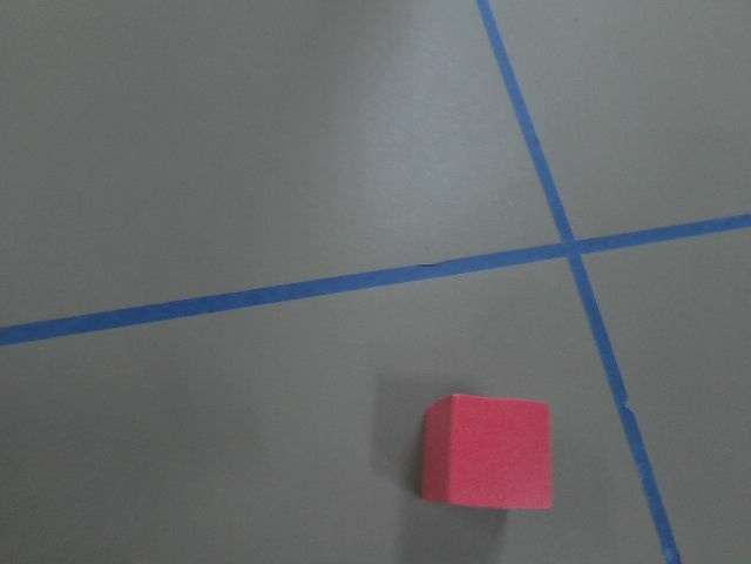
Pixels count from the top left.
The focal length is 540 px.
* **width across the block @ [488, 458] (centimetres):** 6.7
